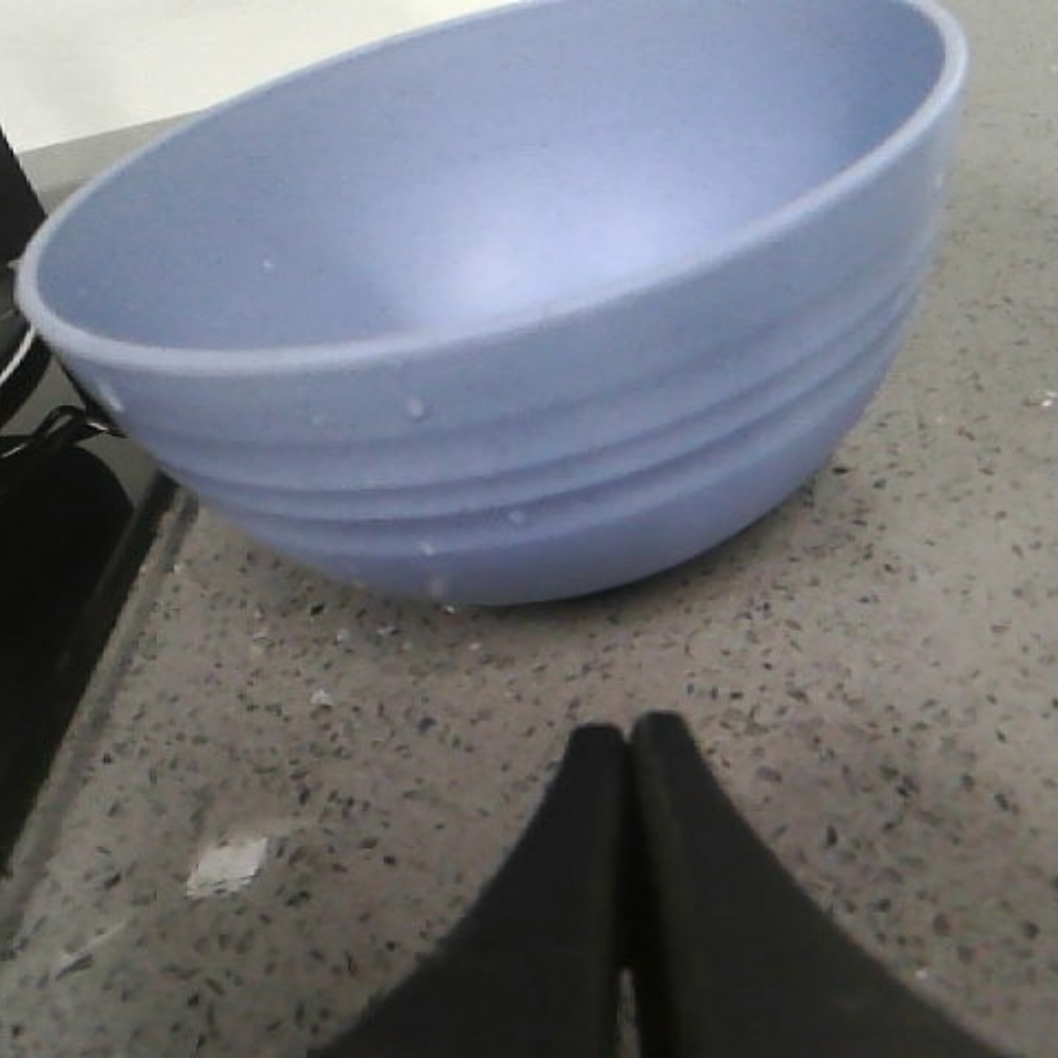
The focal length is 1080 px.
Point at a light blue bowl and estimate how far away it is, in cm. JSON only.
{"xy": [516, 331], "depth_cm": 11.6}
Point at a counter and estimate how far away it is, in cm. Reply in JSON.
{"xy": [977, 664], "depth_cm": 16.4}
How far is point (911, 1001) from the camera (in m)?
0.066
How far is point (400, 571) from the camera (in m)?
0.150
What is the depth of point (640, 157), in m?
0.240
